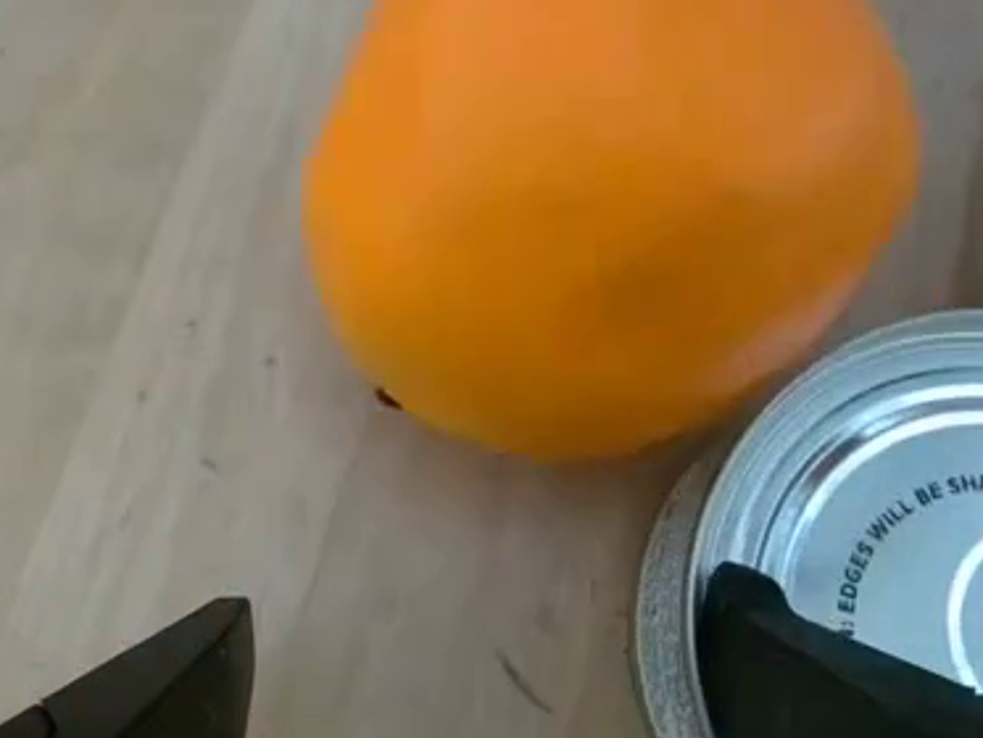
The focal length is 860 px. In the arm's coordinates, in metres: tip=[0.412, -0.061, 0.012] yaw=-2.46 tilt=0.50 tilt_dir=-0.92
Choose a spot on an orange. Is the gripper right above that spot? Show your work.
Orange: pixel (612, 214)
Where the gripper would land: (459, 619)
Offset right in the picture ~ 0.012 m
Offset up in the picture ~ 0.042 m
Picture right, in the arm's axes = (cos(yaw), sin(yaw)) = (cos(-2.46), sin(-2.46)) = (-0.777, -0.630)
Picture up, in the arm's axes = (-sin(yaw), cos(yaw)) = (0.630, -0.777)
Move = offset right * picture right + offset up * picture up = 0.012 * (-0.777, -0.630) + 0.042 * (0.630, -0.777) = (0.017, -0.040) m
Target = tip + move = (0.412, -0.061) + (0.017, -0.040) = (0.429, -0.101) m
Distance to move = sqrt(0.017**2 + (-0.040)**2) = 0.043 m
Lined up (within 0.02 m)? 0.043 >= 0.02, so no
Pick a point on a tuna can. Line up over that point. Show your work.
Tuna can: pixel (968, 596)
Where the gripper would land: (459, 619)
Offset right in the picture ~ 0.063 m
Offset up in the picture ~ 0.003 m
Picture right, in the arm's axes = (cos(yaw), sin(yaw)) = (cos(-2.46), sin(-2.46)) = (-0.777, -0.630)
Picture up, in the arm's axes = (-sin(yaw), cos(yaw)) = (0.630, -0.777)
Move = offset right * picture right + offset up * picture up = 0.063 * (-0.777, -0.630) + 0.003 * (0.630, -0.777) = (-0.047, -0.042) m
Target = tip + move = (0.412, -0.061) + (-0.047, -0.042) = (0.365, -0.103) m
Distance to move = sqrt((-0.047)**2 + (-0.042)**2) = 0.063 m
Lined up to begin with (within 0.02 m)? 0.063 >= 0.02, so no
